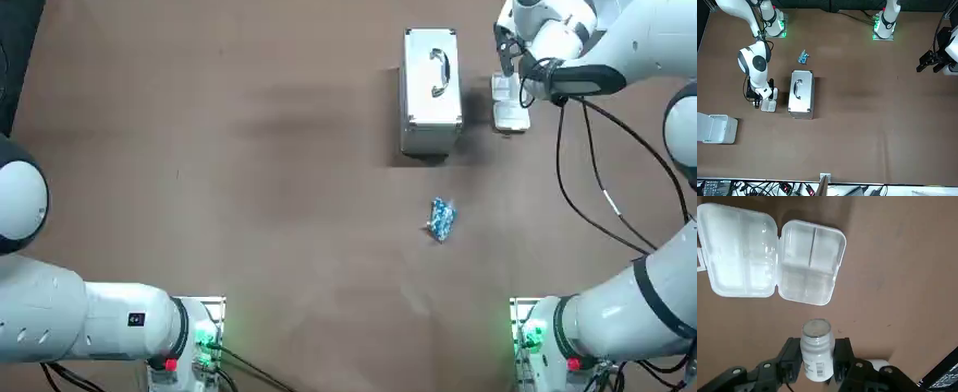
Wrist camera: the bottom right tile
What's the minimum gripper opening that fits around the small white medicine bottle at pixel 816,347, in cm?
2.5
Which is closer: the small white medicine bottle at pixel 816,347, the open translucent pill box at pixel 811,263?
small white medicine bottle
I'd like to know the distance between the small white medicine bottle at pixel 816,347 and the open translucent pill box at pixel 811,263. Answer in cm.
11.9
